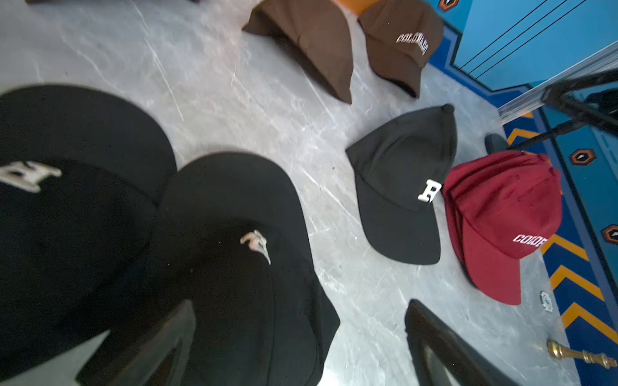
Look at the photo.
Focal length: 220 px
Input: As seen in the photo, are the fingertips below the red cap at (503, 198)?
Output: Yes.
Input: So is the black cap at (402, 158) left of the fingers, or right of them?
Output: Should be right.
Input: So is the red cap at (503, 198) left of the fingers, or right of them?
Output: Should be right.
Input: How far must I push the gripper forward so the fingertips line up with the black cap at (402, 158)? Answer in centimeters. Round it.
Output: 25 centimeters in the pointing direction.
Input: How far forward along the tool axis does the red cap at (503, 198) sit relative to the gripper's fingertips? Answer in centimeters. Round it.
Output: Roughly 25 centimeters ahead of the tips.
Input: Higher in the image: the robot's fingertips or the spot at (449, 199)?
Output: The spot at (449, 199) is higher in the image.
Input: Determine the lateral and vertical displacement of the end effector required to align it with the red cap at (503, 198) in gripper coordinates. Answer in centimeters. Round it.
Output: Move the gripper 33 centimeters right and 9 centimeters down.
